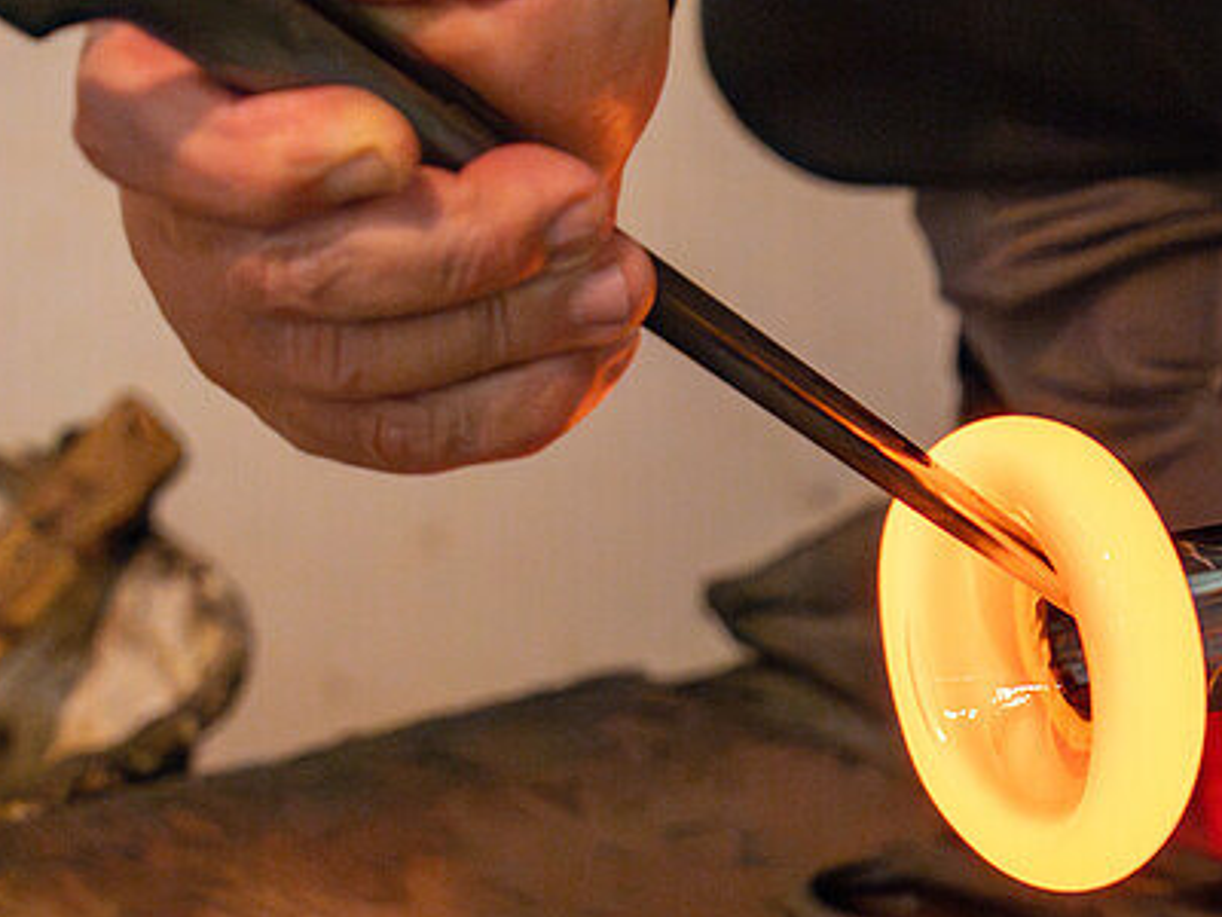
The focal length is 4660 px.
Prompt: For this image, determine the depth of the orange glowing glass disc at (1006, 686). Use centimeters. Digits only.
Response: 86.7

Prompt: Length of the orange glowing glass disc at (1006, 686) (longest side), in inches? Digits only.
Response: 3.4

